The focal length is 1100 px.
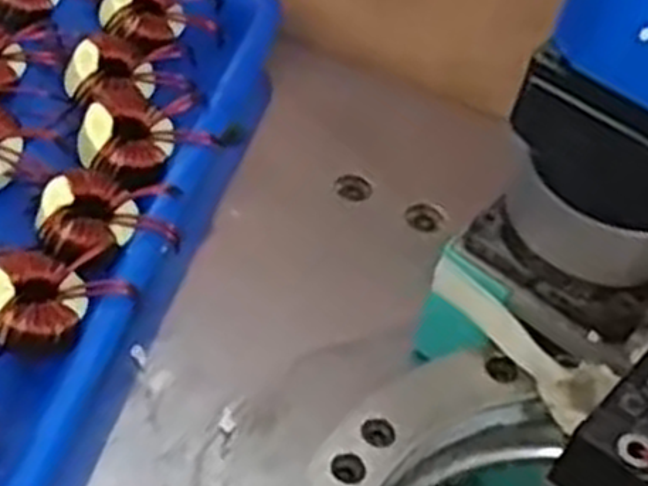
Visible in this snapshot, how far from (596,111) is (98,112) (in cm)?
21.4

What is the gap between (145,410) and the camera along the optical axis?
412 millimetres

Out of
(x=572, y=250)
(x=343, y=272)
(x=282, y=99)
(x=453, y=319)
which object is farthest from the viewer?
(x=282, y=99)

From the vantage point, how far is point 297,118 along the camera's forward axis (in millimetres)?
548

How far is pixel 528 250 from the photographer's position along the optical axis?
14.98 inches

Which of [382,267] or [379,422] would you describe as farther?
[382,267]

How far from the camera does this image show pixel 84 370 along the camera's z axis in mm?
383

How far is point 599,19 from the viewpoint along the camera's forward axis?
0.312 m

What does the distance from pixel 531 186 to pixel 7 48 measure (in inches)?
10.01

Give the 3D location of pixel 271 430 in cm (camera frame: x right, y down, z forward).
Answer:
(-2.0, 6.9, 41.0)

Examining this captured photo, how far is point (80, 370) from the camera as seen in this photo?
1.254 feet

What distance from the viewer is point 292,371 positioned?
1.424 ft

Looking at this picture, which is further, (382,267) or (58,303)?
(382,267)

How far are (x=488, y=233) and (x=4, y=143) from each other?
20.2cm

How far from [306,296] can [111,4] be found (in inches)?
6.87

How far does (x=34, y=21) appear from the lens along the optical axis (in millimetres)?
515

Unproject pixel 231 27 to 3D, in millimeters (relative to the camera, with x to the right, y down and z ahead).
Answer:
(-45, -104, 535)

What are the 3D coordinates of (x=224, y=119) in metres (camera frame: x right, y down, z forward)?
(-0.045, -0.055, 0.493)

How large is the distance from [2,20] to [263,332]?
20.4 cm

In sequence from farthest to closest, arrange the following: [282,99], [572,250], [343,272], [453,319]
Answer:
[282,99] → [343,272] → [453,319] → [572,250]

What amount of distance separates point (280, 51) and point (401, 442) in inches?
10.35

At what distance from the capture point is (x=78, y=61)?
1.599 feet
